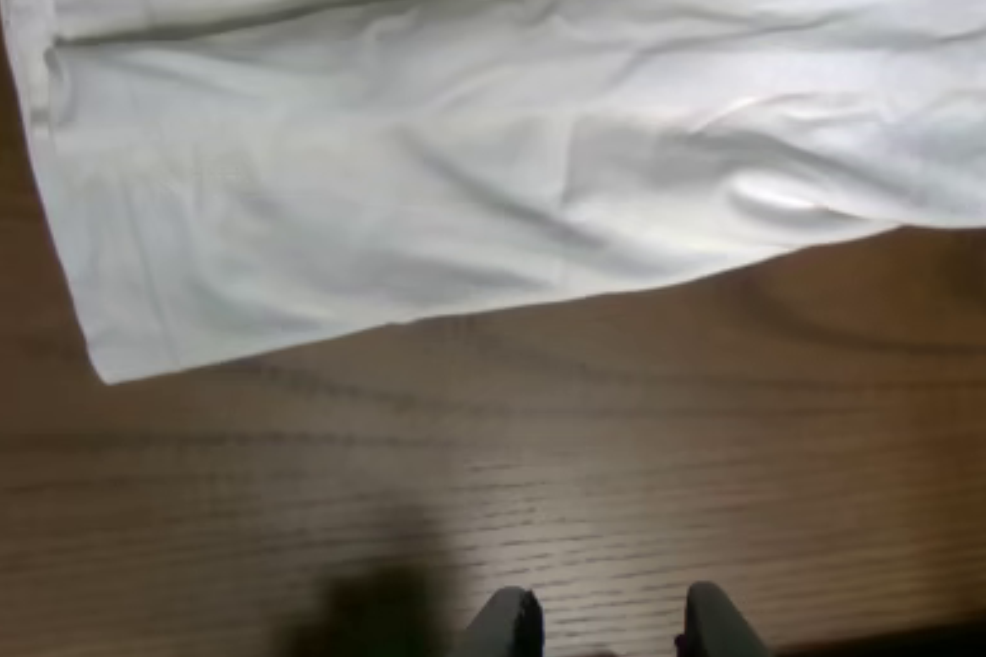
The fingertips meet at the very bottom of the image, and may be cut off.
Measured from the camera, the white cloth located at (612,123) is 28 centimetres away.
